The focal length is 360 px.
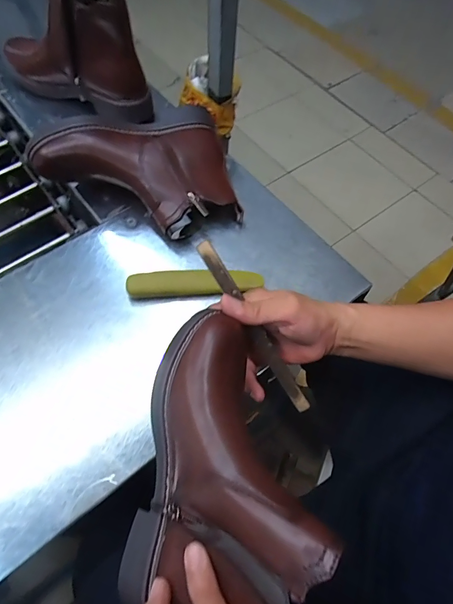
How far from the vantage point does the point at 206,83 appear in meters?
0.619

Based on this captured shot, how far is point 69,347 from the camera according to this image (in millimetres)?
435

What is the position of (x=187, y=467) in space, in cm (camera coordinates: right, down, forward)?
(-2.9, 12.6, 27.2)

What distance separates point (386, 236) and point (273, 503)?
1.524 meters

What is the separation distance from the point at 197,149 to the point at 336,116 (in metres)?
1.606

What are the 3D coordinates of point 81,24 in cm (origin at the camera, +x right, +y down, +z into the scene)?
(-19.7, -37.5, 50.8)

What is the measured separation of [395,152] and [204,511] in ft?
6.240

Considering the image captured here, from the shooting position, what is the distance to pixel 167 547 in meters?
0.263

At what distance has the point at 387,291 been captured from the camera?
1512 mm

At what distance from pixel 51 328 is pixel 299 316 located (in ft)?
0.988

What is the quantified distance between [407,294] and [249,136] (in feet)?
3.155

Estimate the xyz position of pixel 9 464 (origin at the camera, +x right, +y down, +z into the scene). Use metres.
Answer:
(-0.226, 0.170, 0.372)

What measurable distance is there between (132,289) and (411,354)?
31.9 cm

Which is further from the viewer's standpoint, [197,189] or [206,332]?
[197,189]

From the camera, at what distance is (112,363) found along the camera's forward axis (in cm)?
43.0

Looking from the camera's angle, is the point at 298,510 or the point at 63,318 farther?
the point at 63,318

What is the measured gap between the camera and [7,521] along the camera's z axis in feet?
1.133

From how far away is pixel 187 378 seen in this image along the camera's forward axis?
29.3 cm

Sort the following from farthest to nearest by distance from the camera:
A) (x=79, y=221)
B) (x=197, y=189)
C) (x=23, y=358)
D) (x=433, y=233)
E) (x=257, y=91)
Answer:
(x=257, y=91), (x=433, y=233), (x=79, y=221), (x=197, y=189), (x=23, y=358)

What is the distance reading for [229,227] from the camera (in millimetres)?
516

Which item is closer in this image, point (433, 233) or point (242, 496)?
point (242, 496)

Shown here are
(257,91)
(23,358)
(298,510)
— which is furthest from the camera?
(257,91)

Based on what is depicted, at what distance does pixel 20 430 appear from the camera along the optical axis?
15.37 inches
